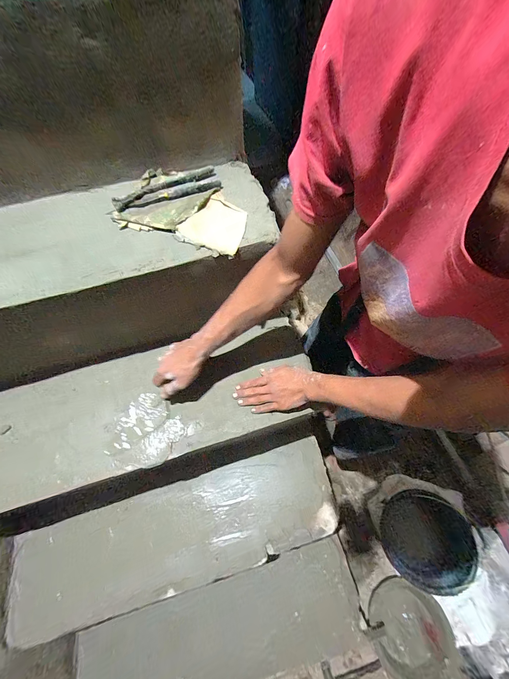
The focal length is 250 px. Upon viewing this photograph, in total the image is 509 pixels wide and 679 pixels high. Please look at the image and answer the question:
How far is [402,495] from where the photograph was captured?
3.560 feet

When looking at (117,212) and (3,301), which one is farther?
(117,212)

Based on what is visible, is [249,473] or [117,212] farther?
[249,473]

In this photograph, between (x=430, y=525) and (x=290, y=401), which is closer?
(x=290, y=401)

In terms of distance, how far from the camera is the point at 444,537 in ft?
3.308

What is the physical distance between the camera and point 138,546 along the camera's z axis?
2.152 ft

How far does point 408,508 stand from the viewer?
1.080 m

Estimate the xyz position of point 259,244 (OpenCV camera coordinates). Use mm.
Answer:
(9, -177, 463)

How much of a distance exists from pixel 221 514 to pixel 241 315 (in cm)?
57.6

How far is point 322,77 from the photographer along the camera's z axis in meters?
0.210

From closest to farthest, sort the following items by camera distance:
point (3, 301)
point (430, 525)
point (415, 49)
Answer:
point (415, 49)
point (3, 301)
point (430, 525)

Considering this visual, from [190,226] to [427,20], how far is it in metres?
0.396

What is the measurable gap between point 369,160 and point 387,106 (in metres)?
0.038

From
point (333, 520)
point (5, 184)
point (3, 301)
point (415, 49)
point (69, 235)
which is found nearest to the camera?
point (415, 49)

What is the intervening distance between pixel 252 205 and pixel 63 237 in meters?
0.386

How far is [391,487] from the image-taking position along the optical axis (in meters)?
1.141

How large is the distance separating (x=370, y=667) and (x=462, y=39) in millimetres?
1557

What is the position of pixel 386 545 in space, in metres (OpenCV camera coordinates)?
(0.538, 0.838, 1.012)

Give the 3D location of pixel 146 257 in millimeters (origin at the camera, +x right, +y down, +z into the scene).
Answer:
(-201, -152, 462)

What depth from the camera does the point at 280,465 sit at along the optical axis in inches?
28.69

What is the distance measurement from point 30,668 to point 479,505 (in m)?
1.563

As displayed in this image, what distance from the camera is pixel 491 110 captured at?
15.7 centimetres

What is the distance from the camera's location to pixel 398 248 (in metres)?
0.265
